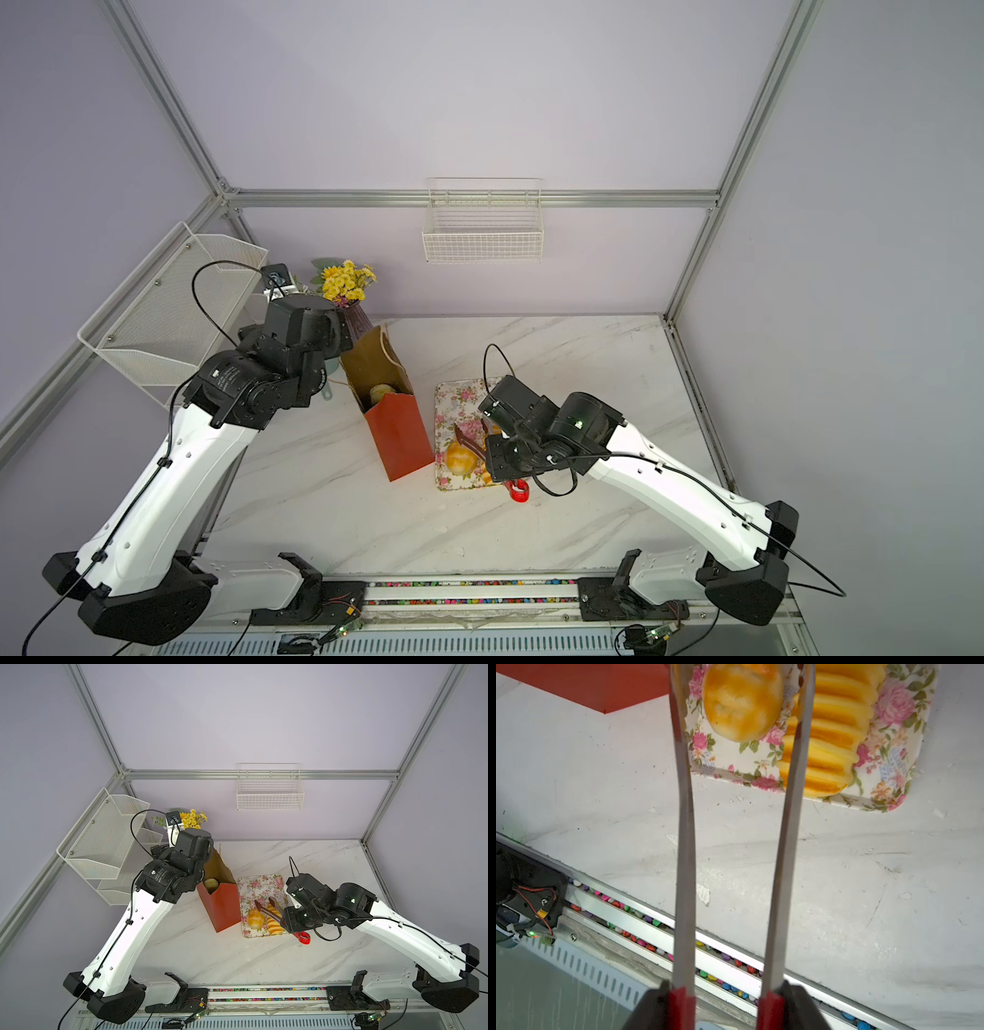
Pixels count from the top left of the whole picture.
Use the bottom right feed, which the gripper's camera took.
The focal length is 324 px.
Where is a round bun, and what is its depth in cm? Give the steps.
Position in the image: (744, 688)
Edge pixels: (702, 691), (783, 691)
Size in the image = 783 - 702 = 81 px
True size ≈ 7.1 cm
Depth = focal length · true size / size in the image = 324 · 7.1 / 81 = 28.4 cm
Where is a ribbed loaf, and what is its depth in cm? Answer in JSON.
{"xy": [841, 698], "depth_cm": 25.2}
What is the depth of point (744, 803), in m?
0.331
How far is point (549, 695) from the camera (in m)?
0.396
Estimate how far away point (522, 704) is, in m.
0.411
